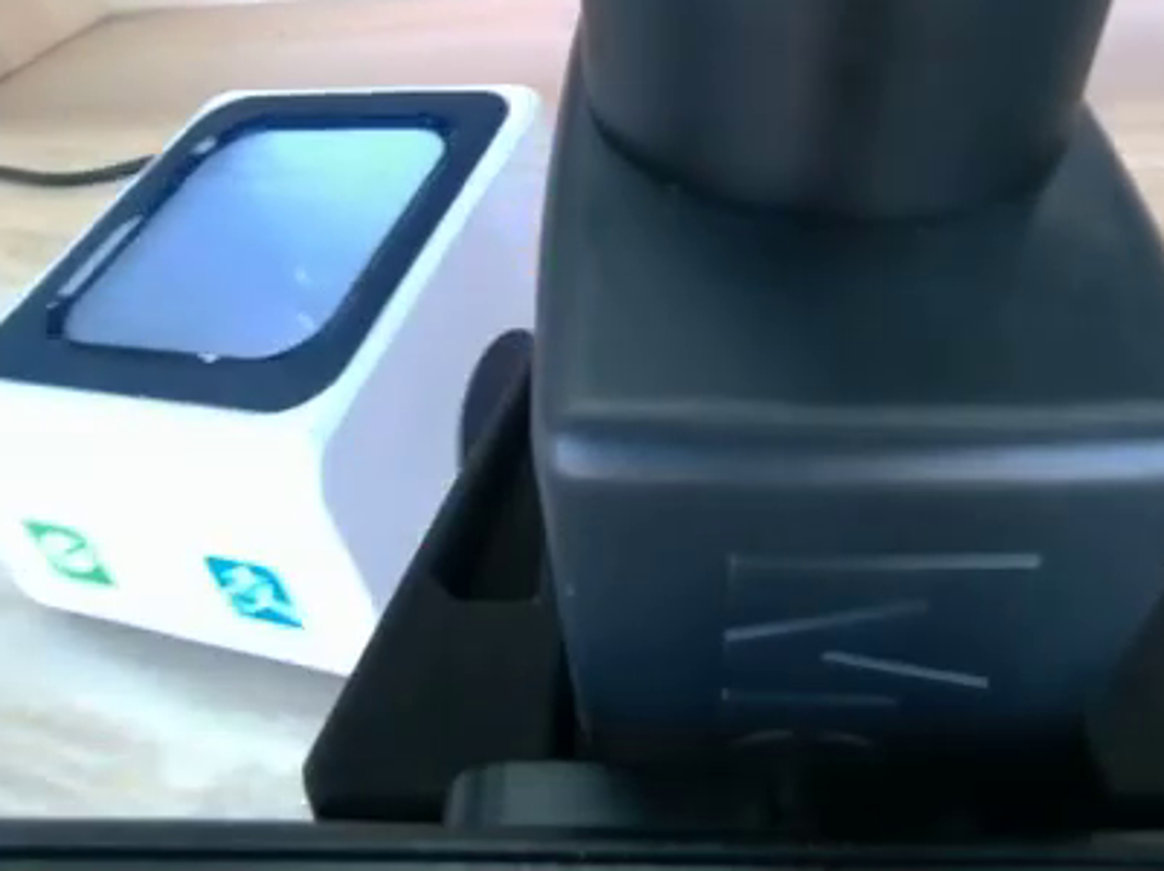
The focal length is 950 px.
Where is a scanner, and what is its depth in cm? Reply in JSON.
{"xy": [245, 367], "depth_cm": 15.5}
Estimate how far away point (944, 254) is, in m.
0.060
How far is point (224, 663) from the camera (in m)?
0.181
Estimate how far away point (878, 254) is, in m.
0.060
